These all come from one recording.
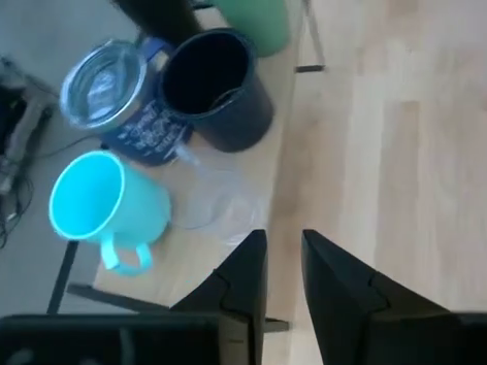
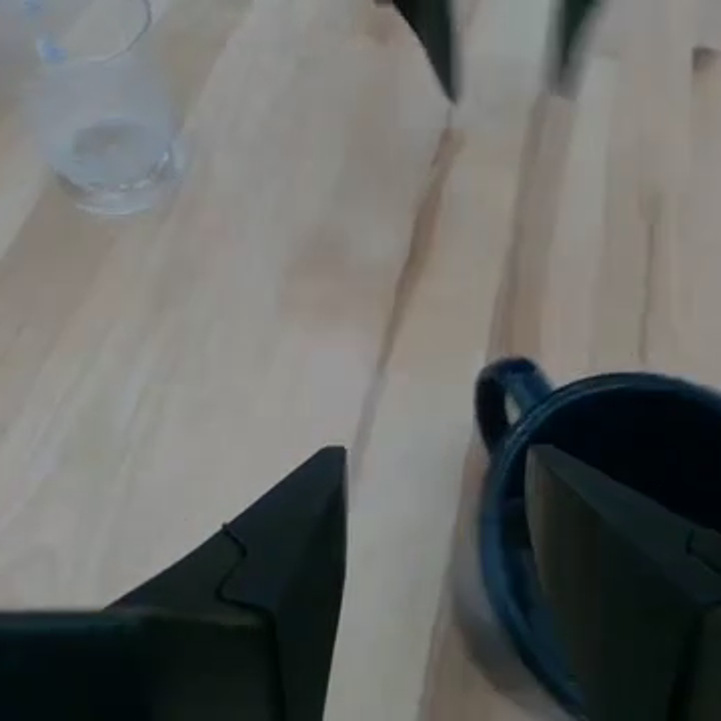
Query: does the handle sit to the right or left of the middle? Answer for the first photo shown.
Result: left
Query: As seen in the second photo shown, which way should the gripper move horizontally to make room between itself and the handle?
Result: left
